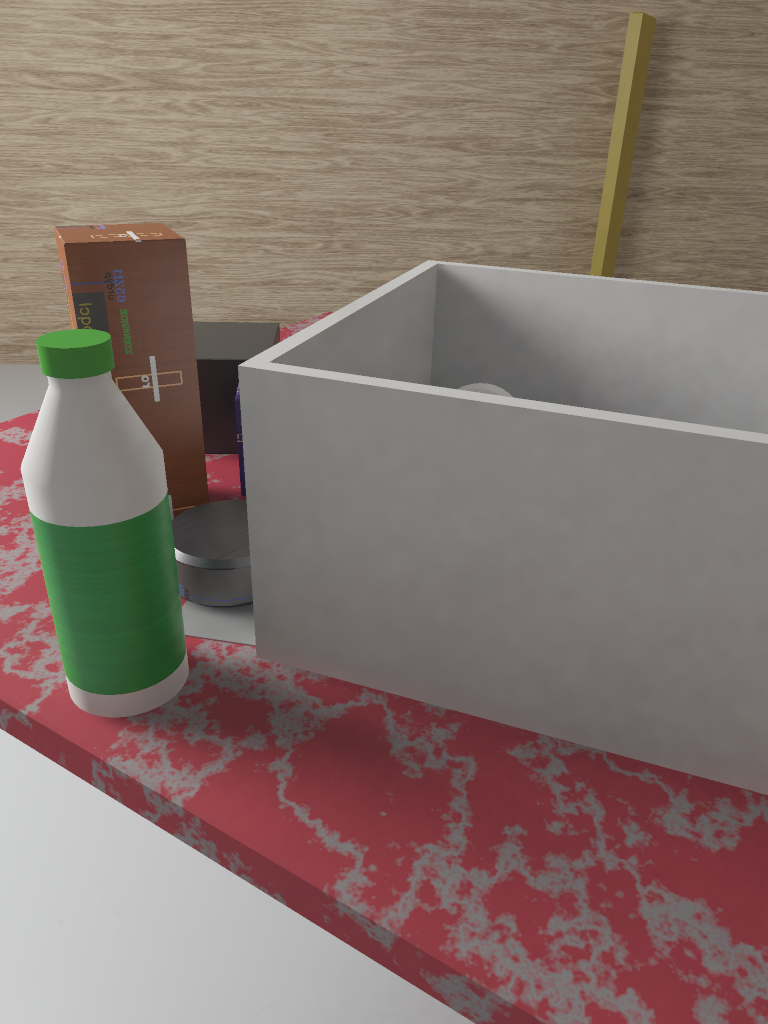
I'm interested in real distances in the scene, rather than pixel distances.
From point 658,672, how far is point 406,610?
0.121m

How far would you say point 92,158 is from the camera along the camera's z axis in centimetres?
275.7

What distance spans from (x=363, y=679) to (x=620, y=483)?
17.8 centimetres

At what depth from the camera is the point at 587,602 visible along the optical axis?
0.342m

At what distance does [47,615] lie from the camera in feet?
1.507

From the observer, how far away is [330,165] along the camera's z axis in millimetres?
2847

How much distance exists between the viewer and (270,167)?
2.829m

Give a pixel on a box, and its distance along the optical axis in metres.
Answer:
(146, 335), 0.481 metres

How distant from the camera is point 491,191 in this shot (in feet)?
9.670

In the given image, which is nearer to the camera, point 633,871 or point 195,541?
point 633,871

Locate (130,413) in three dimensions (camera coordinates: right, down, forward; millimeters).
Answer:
(-114, -44, 341)

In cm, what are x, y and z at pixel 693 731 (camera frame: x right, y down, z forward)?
(14.4, 10.2, 35.3)

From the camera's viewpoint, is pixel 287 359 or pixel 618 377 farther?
pixel 618 377

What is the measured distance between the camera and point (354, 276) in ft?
10.000

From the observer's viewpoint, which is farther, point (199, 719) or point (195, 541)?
point (195, 541)

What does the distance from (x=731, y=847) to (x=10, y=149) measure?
3.160 meters

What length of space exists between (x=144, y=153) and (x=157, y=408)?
105.31 inches

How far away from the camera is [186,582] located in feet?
1.514
